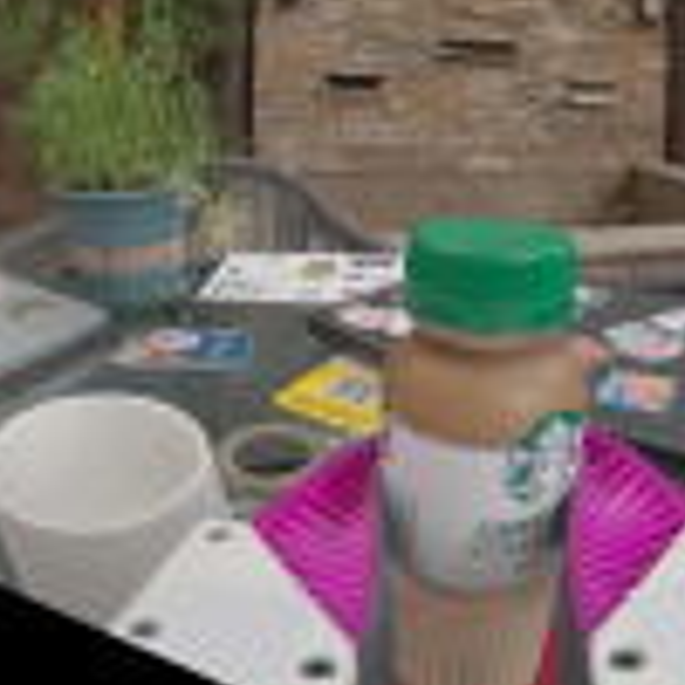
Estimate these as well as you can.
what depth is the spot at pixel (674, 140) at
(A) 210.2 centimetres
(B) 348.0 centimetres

B

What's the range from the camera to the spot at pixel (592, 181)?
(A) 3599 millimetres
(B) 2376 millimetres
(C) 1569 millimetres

A

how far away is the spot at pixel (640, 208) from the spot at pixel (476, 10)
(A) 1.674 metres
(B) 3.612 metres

A

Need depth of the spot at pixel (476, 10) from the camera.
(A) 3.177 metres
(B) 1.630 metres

A

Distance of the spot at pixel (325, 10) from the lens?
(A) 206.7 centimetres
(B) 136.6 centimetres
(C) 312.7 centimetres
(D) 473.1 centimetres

C

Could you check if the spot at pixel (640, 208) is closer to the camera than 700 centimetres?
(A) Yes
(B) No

A

